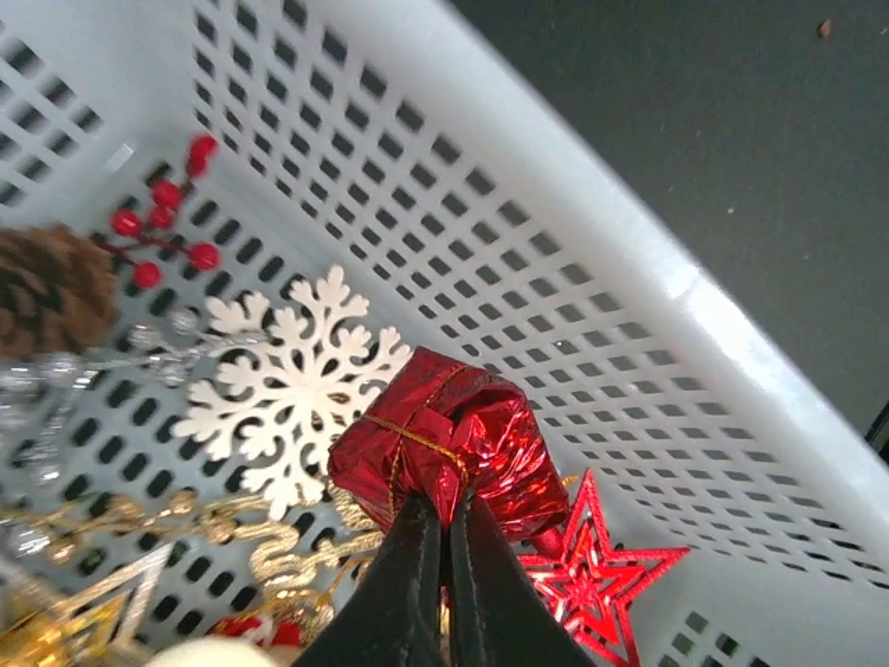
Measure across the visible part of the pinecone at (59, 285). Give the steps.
Actual span ≈ 3.8 cm
Endpoints: (59, 225), (59, 352)
Apparent span = 352 − 225 = 127 px
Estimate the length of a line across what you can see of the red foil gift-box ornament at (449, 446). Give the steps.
Actual span ≈ 3.9 cm
Endpoints: (347, 430), (551, 463)
Apparent span = √((551 − 347)² + (463 − 430)²) = 207 px
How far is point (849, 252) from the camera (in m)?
0.270
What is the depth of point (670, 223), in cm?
24.1
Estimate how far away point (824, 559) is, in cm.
16.5
